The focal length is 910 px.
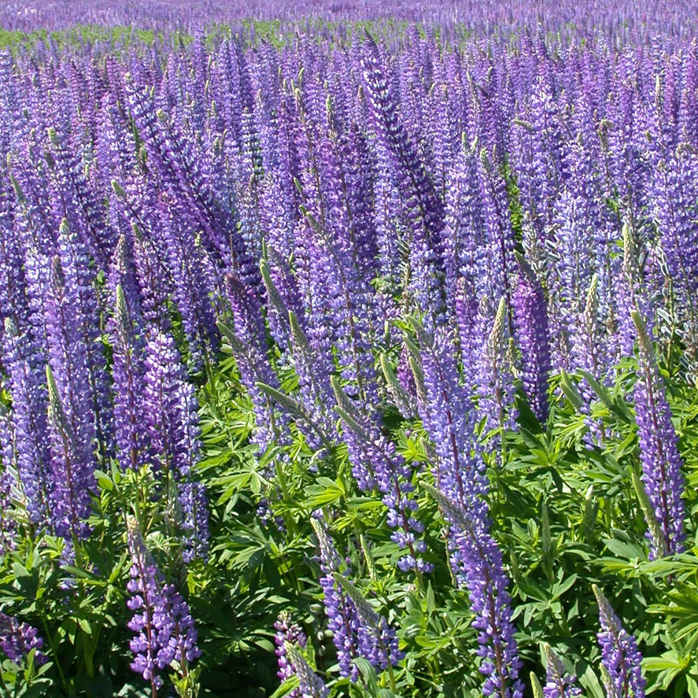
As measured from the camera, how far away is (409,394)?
10.5ft

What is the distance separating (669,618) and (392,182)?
2605 mm

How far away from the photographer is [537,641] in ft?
8.82

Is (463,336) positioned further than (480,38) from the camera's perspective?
No

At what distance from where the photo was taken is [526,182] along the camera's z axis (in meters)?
5.15

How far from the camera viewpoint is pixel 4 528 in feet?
10.7

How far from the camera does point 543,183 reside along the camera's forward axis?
4.90m

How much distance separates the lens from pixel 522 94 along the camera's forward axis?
313 inches

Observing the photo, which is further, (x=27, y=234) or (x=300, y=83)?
(x=300, y=83)

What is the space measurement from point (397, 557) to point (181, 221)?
2.21 meters

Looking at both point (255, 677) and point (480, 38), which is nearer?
point (255, 677)

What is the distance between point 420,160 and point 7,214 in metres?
2.10

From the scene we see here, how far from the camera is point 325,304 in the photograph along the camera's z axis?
3.87 meters

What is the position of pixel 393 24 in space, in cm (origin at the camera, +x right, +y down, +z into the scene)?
(91, -669, 1855)

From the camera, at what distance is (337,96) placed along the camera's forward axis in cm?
667

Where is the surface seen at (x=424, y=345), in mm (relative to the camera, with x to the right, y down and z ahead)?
(208, -11, 2490)

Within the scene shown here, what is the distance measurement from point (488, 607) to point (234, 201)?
3166mm

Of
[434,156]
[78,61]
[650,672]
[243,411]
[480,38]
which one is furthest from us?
[480,38]

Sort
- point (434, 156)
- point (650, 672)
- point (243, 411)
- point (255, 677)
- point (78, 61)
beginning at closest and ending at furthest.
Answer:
point (650, 672)
point (255, 677)
point (243, 411)
point (434, 156)
point (78, 61)

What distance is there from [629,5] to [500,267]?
1871 centimetres

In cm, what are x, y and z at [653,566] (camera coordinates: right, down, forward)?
(83, 59, 247)

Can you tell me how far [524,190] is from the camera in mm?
5251

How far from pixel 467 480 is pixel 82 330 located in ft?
5.80
